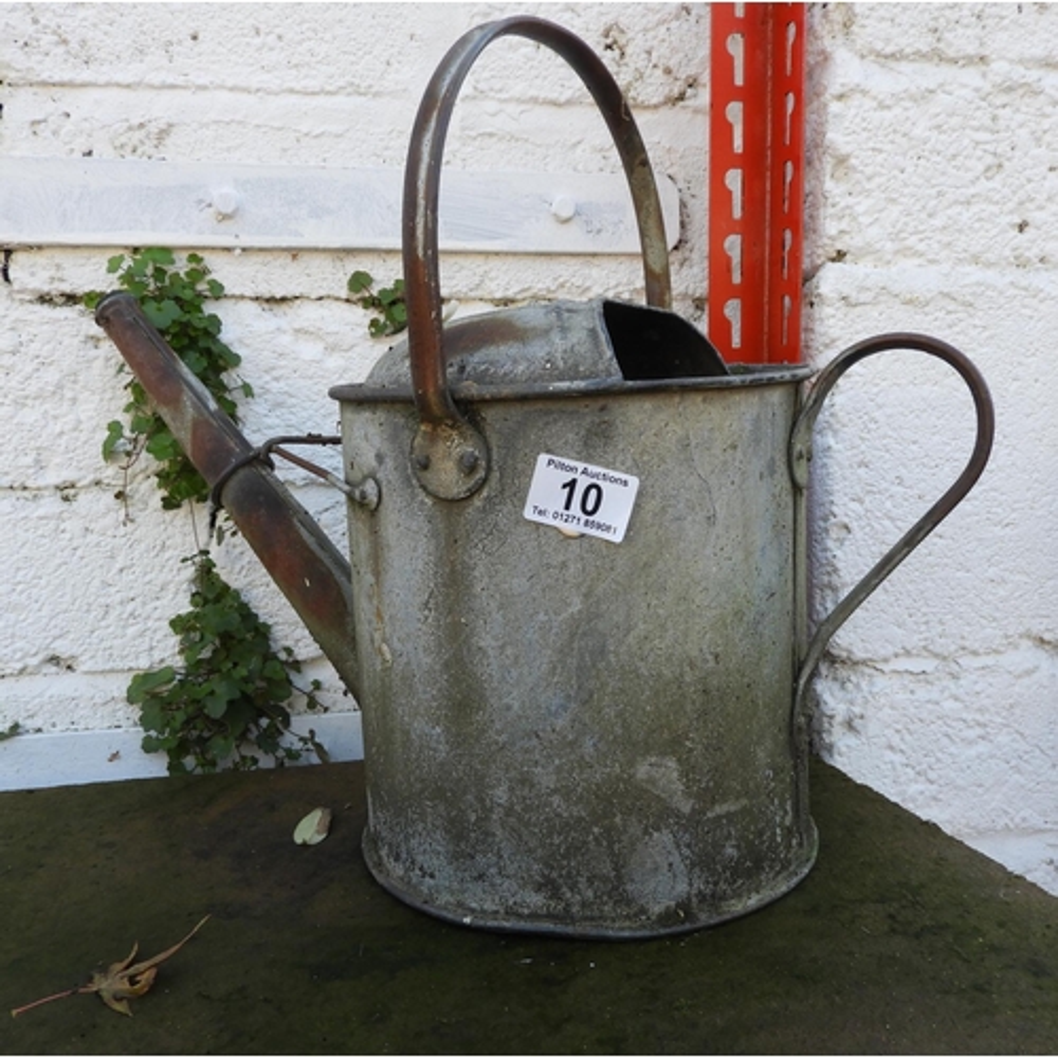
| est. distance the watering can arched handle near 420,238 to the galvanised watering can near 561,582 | 17.4 centimeters. |
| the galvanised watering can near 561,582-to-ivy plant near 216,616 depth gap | 25.0 centimeters. |
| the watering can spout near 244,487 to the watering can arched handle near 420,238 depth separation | 18.3 centimeters. |
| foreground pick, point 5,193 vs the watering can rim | The watering can rim. |
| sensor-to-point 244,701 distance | 100.3 centimeters. |
